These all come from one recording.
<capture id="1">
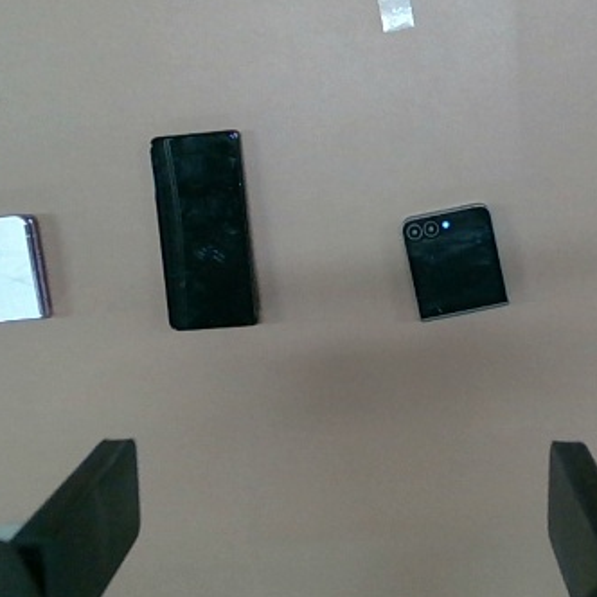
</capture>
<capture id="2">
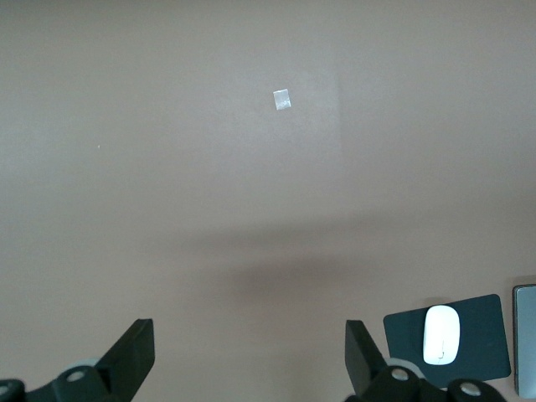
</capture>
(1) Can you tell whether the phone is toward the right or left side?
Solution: Right.
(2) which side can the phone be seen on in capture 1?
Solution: Left.
